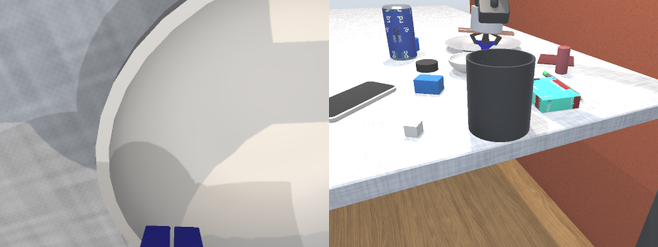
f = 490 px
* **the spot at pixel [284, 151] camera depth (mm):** 146
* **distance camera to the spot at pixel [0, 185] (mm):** 154
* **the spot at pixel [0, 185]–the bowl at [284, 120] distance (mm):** 89
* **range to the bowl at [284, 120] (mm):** 140
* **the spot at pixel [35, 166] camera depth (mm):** 150
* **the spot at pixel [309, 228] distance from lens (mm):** 151
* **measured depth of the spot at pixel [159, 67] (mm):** 121
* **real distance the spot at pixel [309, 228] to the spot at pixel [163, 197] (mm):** 47
